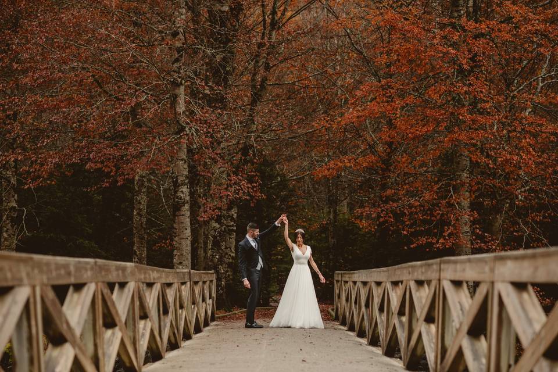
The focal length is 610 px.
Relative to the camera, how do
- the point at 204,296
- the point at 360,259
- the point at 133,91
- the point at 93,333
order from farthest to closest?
1. the point at 360,259
2. the point at 133,91
3. the point at 204,296
4. the point at 93,333

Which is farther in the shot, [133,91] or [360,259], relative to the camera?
[360,259]

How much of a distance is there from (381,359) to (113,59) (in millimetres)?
14596

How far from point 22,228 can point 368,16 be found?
1421 centimetres

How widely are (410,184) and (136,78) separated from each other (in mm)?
9779

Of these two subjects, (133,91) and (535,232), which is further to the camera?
(535,232)

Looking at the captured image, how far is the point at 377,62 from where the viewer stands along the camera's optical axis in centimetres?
2028

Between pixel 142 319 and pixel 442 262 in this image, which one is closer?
pixel 442 262

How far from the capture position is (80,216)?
22719 mm

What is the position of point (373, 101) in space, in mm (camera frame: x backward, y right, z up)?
(-19125, 2965, 2655)

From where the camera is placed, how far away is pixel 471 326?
450 centimetres

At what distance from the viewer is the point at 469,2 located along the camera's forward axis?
1878 cm

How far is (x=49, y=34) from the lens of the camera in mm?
17188

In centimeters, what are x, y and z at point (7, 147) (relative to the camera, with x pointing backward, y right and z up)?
(-1936, -864, 123)

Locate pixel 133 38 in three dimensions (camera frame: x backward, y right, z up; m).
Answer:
(-17.39, -4.16, 4.21)

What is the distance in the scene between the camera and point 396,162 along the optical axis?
21281mm

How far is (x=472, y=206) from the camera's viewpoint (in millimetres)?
21625

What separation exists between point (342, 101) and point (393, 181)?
4.98 metres

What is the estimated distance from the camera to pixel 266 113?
829 inches

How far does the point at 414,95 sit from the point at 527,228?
5.20m

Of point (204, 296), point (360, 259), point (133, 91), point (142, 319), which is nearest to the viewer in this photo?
point (142, 319)

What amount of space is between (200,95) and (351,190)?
1266cm

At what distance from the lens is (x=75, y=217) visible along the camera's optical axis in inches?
891
